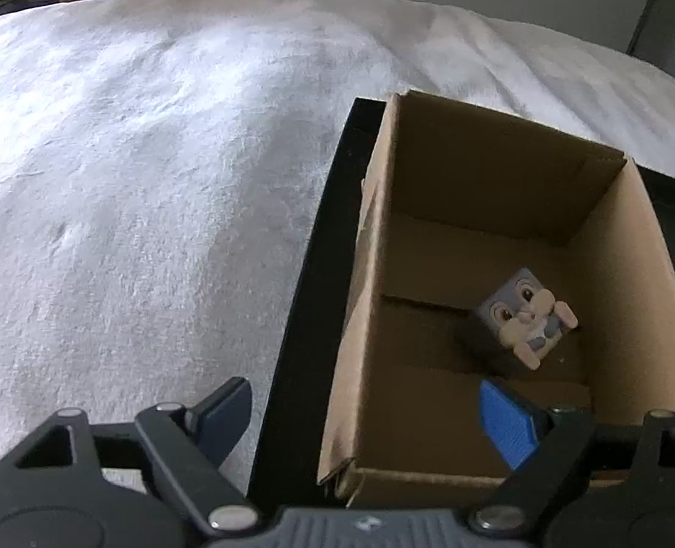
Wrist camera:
The camera depth at the point at (x=12, y=177) is 33.0 centimeters.
The point at (x=547, y=162) is at a depth of 25.1 centimeters.
Measured in 3D, the distance from the point at (x=8, y=177) to the point at (x=547, y=162) is 43.8 centimeters.
The z-distance from the camera to the point at (x=599, y=213) is 25.8 centimeters.
